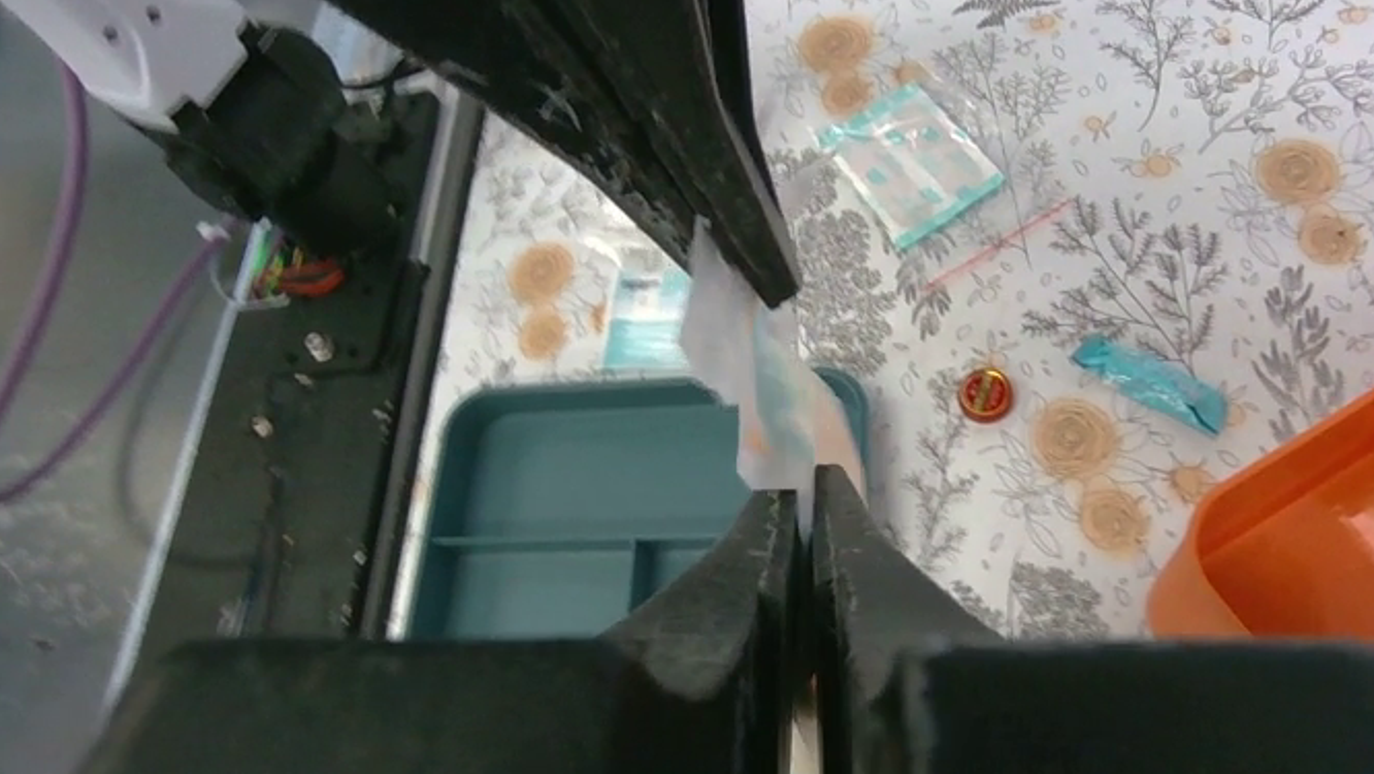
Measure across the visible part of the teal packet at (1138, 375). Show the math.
Real size ≈ 7.0 cm
Edges: (1081, 347), (1225, 419)
Size in pixels = sqrt((1225 - 1081)^2 + (419 - 347)^2) = 161 px
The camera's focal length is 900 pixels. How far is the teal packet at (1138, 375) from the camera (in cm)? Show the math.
Depth = focal length * real size / size in pixels = 900 * 7.0 / 161 = 39.1 cm
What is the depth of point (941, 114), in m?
0.488
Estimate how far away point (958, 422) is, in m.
0.425
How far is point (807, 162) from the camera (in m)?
0.505
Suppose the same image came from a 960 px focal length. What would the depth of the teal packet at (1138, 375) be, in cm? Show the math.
Depth = focal length * real size / size in pixels = 960 * 7.0 / 161 = 41.7 cm
